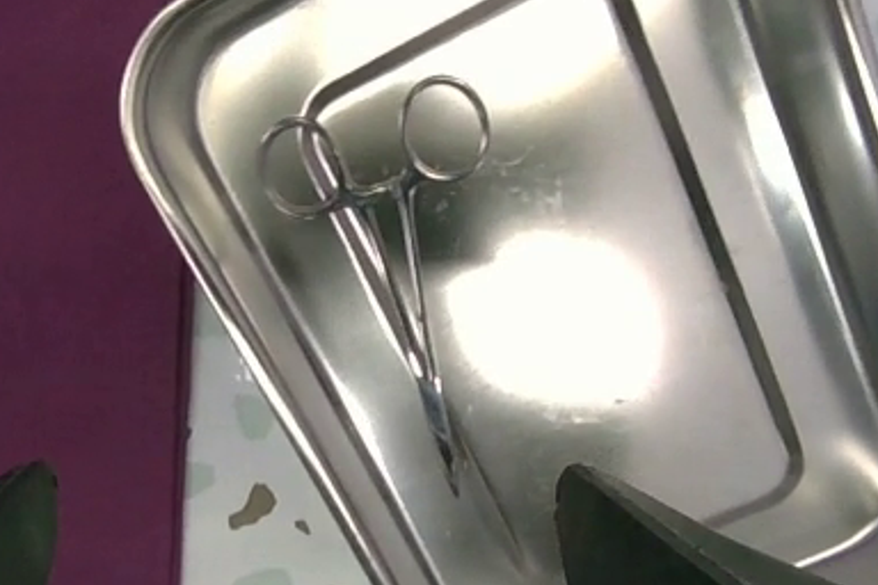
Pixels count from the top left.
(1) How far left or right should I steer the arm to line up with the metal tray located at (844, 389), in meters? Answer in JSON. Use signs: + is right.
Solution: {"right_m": 0.158}
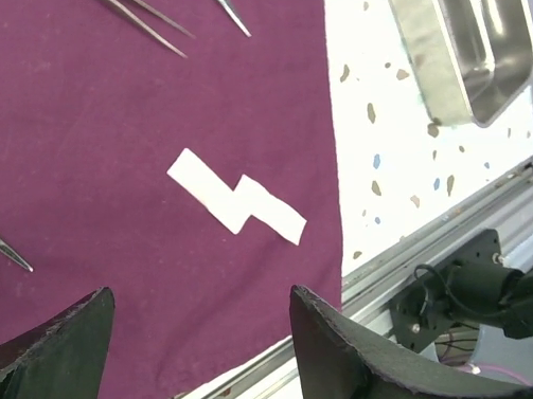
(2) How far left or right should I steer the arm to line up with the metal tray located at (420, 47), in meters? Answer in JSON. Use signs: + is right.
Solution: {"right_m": 0.202}
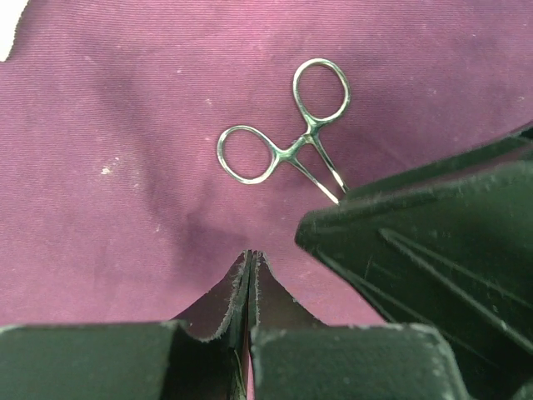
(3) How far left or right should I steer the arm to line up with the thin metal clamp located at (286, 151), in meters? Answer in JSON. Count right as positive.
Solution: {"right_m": 0.015}
